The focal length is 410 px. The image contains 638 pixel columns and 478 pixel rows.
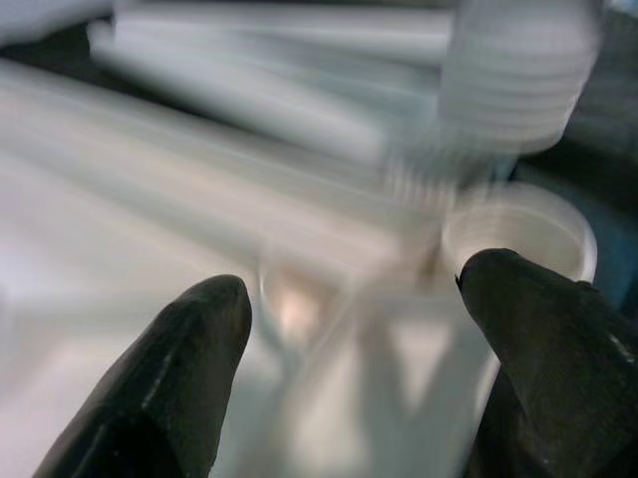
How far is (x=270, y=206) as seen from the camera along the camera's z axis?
0.204 m

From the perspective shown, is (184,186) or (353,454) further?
(184,186)

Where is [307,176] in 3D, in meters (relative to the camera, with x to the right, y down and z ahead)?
(-0.009, -0.033, 0.214)

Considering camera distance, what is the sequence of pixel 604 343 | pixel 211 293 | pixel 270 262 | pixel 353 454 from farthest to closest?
pixel 270 262 → pixel 353 454 → pixel 211 293 → pixel 604 343

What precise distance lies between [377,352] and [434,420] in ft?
0.103

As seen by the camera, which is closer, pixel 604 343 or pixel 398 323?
pixel 604 343

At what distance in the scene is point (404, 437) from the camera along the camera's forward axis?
5.35 inches

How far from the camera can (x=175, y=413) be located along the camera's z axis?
61mm

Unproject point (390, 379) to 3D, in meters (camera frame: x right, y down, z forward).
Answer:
(0.024, 0.053, 0.150)

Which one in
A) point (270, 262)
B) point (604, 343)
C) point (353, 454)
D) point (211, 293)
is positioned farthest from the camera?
point (270, 262)

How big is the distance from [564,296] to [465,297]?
1.42 inches

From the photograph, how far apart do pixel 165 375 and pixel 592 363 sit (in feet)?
0.215

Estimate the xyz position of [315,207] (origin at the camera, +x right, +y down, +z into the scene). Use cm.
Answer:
(-0.5, -1.5, 19.9)

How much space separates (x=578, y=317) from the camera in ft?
0.219

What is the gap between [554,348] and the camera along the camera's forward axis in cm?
6.9

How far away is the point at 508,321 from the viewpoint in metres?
0.083

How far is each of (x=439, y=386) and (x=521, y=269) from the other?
7.8 cm

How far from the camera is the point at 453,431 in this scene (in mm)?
137

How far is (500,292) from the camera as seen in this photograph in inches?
3.47

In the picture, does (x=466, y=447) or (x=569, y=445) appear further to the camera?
(x=466, y=447)

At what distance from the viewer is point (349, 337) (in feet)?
0.532

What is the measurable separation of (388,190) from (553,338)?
5.42 inches
